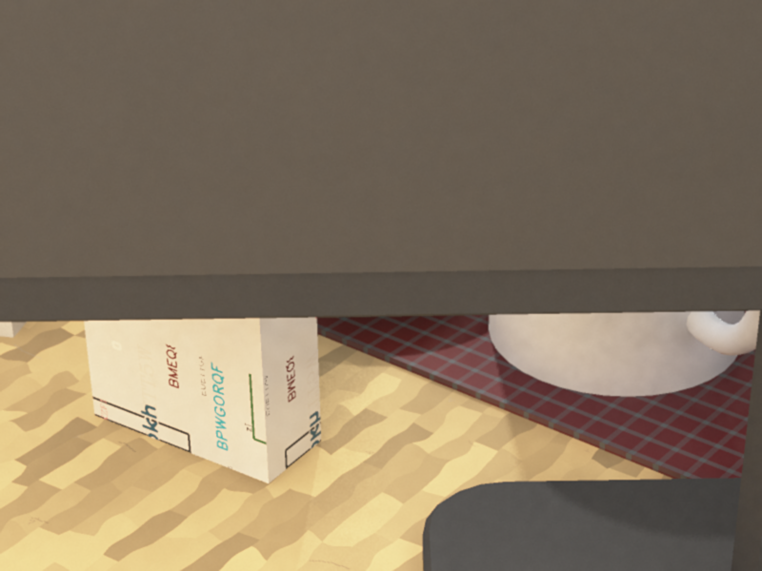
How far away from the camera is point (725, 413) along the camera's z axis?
1.753ft

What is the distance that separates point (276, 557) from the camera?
1.558ft

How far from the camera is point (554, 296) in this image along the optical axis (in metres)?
0.360

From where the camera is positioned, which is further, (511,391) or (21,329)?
(21,329)

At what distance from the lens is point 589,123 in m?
0.340

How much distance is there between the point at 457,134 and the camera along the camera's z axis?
34.1 cm

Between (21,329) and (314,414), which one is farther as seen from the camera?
(21,329)

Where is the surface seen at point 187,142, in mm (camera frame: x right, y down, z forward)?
(-41, -30, 342)

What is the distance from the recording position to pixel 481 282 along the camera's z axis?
35.9cm

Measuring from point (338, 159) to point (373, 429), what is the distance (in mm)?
204

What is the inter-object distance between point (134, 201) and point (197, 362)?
15.9 centimetres

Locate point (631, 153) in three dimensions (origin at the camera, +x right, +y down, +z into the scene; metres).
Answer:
(0.053, -0.028, 0.344)

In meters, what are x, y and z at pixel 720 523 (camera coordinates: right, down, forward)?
(0.098, 0.069, 0.470)

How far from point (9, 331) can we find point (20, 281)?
23.8cm

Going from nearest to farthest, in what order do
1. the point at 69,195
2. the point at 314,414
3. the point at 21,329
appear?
the point at 69,195
the point at 314,414
the point at 21,329

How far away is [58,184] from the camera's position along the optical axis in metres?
0.346

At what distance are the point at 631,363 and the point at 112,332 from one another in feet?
0.556

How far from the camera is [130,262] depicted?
1.165ft

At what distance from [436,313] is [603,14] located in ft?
0.251

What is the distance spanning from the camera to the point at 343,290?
35.9 centimetres

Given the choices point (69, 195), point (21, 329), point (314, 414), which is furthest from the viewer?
point (21, 329)

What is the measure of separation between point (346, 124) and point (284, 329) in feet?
0.524
